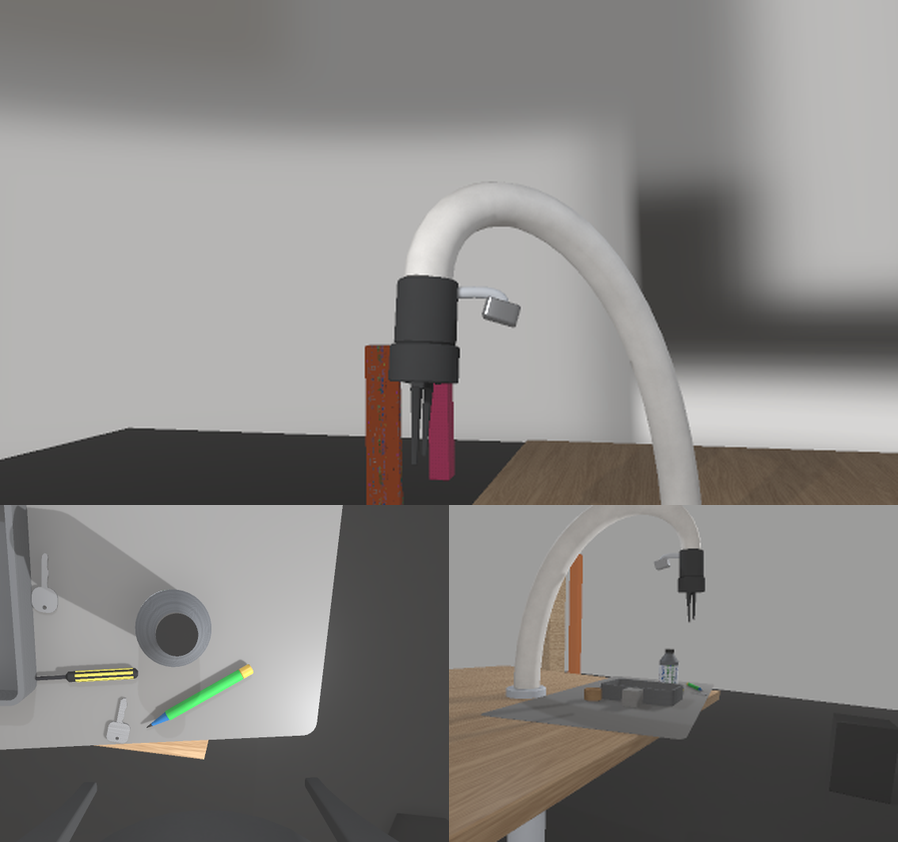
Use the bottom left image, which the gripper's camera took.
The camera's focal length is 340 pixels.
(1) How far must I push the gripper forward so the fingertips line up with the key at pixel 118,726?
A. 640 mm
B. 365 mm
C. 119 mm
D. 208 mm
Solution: D
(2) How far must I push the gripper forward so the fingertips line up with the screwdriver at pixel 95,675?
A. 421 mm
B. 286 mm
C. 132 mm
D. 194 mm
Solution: D
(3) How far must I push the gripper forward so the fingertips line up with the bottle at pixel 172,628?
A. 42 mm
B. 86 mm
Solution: B
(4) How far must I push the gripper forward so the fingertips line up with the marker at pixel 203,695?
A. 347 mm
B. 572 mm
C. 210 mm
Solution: C
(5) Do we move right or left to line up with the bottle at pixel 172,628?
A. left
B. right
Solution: A
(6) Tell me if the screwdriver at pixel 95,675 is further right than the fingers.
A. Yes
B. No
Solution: B
